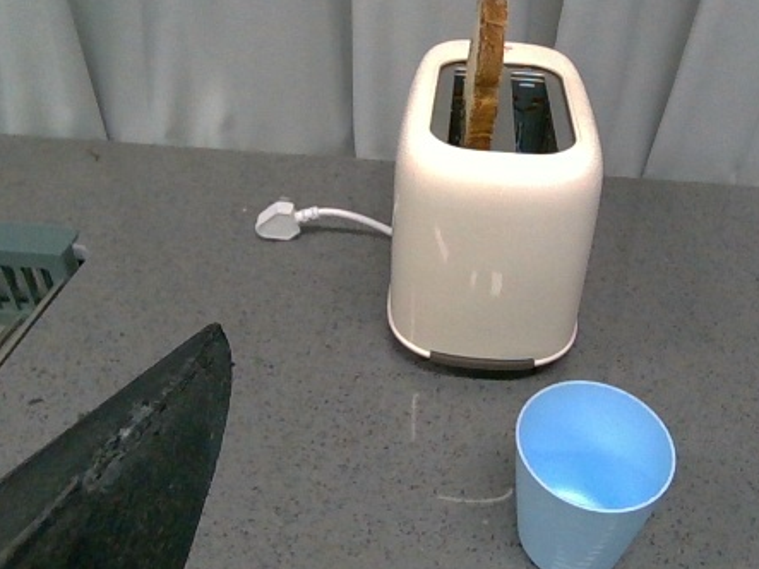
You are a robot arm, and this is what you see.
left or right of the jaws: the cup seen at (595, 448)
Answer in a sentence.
The side of the gripper that the cup seen at (595, 448) is on is the right.
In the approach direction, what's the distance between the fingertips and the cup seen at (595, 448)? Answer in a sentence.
The forward offset of the cup seen at (595, 448) from the gripper's fingertips along the gripper's axis is 190 millimetres.
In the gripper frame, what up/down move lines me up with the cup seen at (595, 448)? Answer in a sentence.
The gripper's vertical error to the cup seen at (595, 448), expressed in its own frame, is 232 millimetres down.
